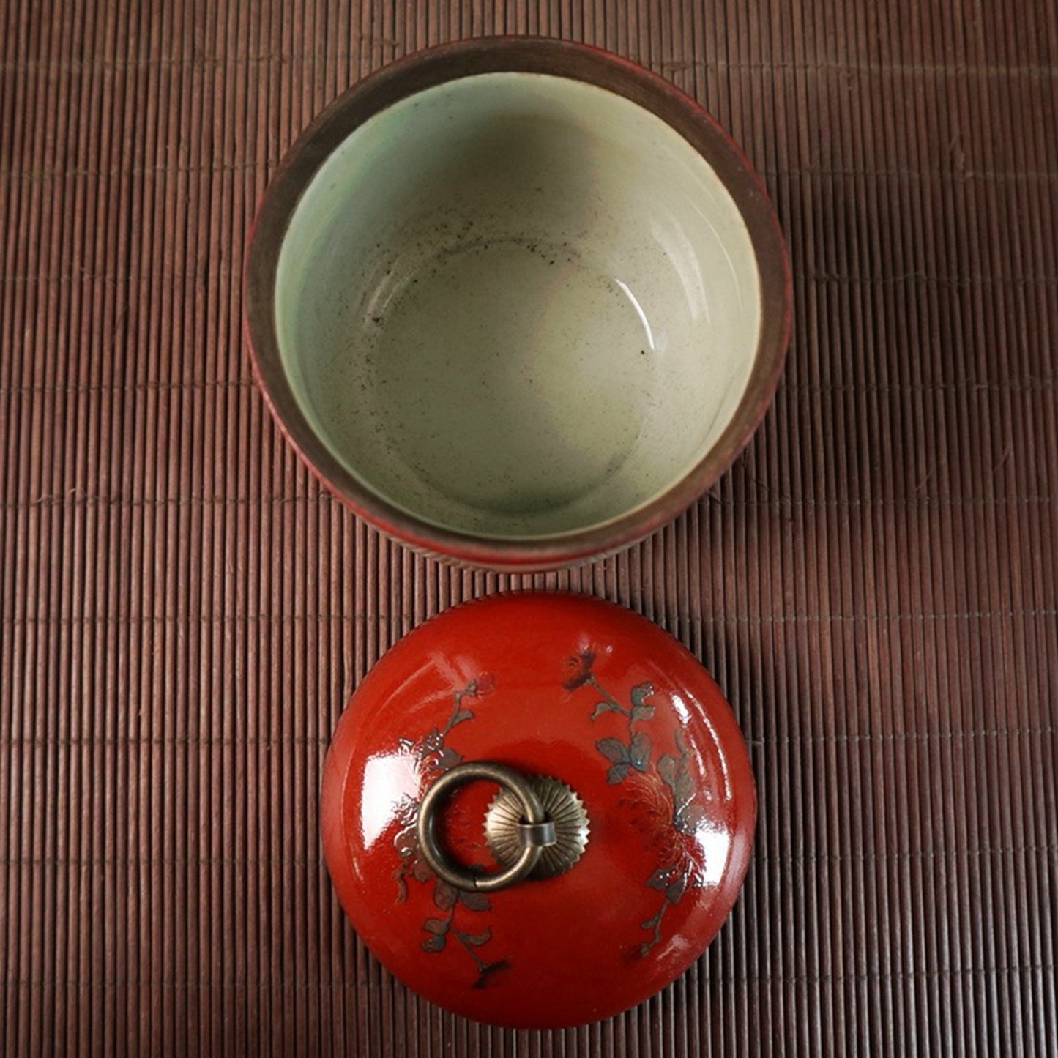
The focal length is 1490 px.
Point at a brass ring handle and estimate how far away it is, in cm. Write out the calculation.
Location: (528, 827)
Opposite edges: (419, 813), (554, 840)
Apparent size = sqrt((554 - 419)^2 + (840 - 813)^2) = 138 px
Real size ≈ 2.3 cm
Distance from the camera = focal length * real size / apparent size = 1490 * 2.3 / 138 = 24.8 cm
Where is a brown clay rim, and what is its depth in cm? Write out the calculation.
Location: (523, 62)
Opposite edges: (332, 105), (713, 482)
Apparent size = sqrt((713 - 332)^2 + (482 - 105)^2) = 536 px
Real size ≈ 9.5 cm
Distance from the camera = focal length * real size / apparent size = 1490 * 9.5 / 536 = 26.4 cm
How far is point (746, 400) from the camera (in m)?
0.26
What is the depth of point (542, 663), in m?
0.28
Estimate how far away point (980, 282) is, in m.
0.34
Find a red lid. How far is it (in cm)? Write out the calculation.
Location: (591, 816)
Opposite edges: (480, 1019), (594, 600)
Apparent size = sqrt((594 - 480)^2 + (1019 - 600)^2) = 434 px
Real size ≈ 8.0 cm
Distance from the camera = focal length * real size / apparent size = 1490 * 8.0 / 434 = 27.5 cm
